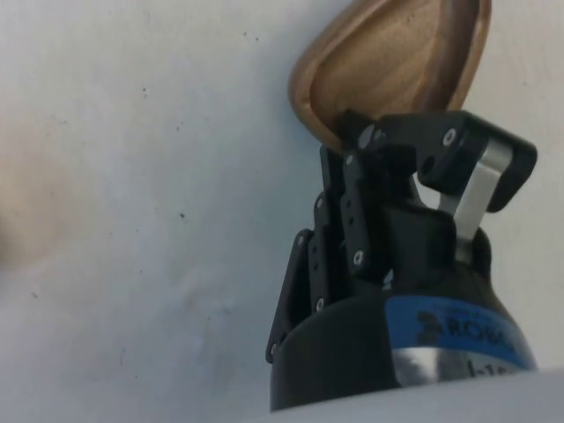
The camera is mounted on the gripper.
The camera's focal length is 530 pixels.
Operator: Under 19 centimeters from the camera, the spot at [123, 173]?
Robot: no
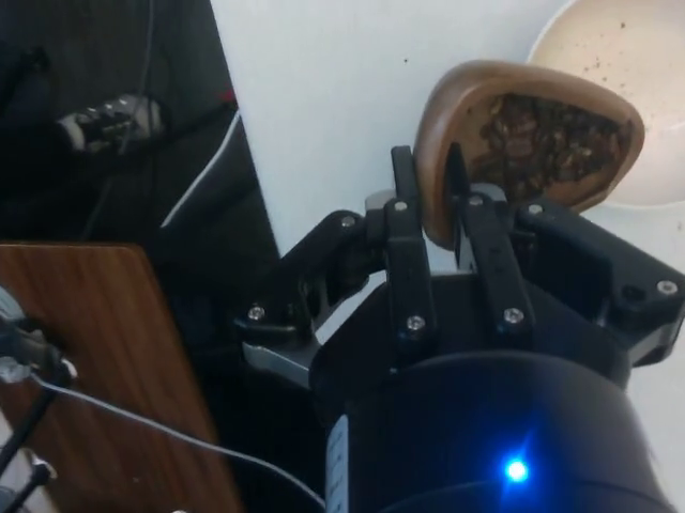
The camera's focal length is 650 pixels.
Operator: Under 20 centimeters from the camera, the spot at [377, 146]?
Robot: no
